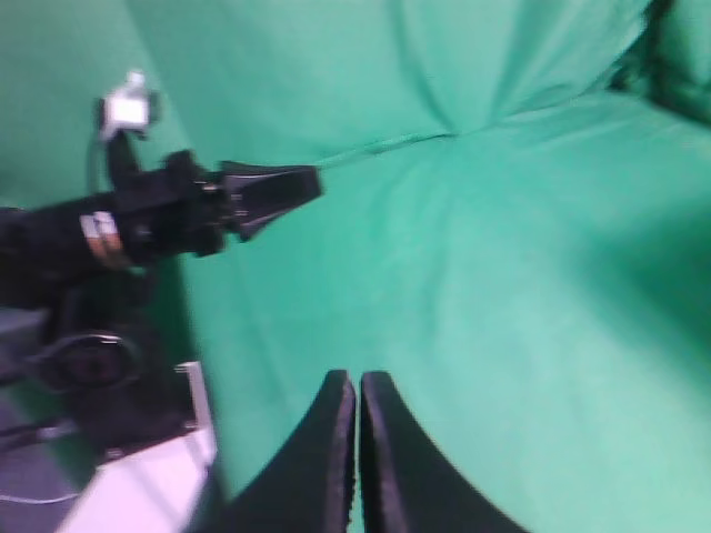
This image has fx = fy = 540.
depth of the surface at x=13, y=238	15.2 inches
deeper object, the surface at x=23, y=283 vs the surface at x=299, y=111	the surface at x=299, y=111
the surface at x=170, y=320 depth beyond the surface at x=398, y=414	21.7 inches
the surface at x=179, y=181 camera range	15.3 inches
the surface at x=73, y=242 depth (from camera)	15.6 inches
